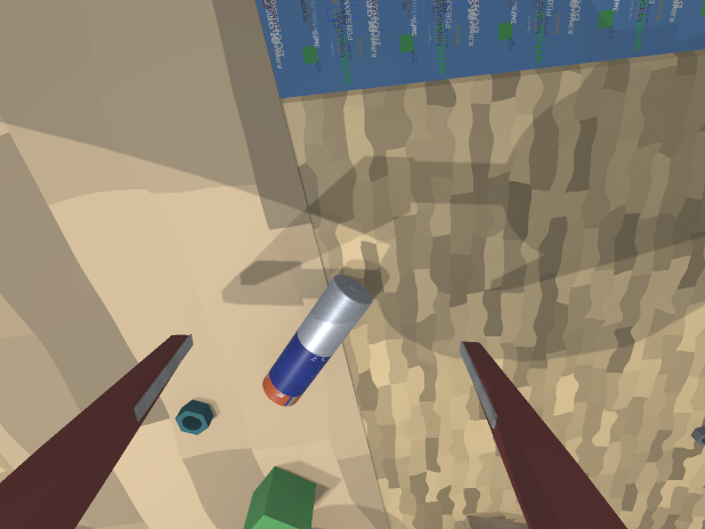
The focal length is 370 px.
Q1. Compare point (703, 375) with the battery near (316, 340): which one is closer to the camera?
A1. the battery near (316, 340)

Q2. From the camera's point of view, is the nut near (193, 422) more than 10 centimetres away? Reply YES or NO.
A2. YES

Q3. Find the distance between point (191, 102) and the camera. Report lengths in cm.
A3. 14.7 centimetres

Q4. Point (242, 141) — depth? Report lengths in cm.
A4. 15.2 centimetres

